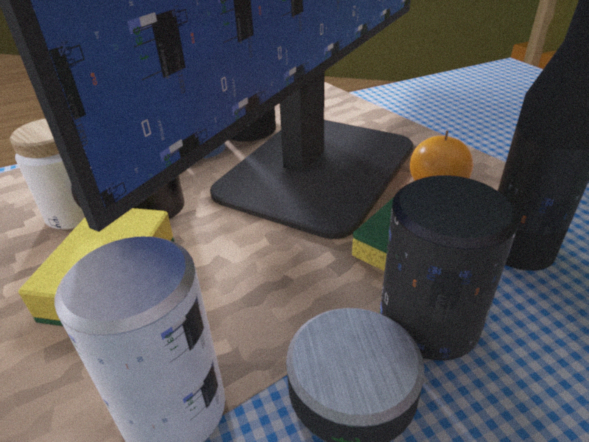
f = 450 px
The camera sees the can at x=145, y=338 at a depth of 20.0 cm.
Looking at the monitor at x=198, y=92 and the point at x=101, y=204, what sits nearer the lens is the point at x=101, y=204.
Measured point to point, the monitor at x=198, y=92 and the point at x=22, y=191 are 32.7 cm apart.
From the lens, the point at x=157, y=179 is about 28.8 cm away.
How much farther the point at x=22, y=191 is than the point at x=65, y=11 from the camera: 30.4 cm.
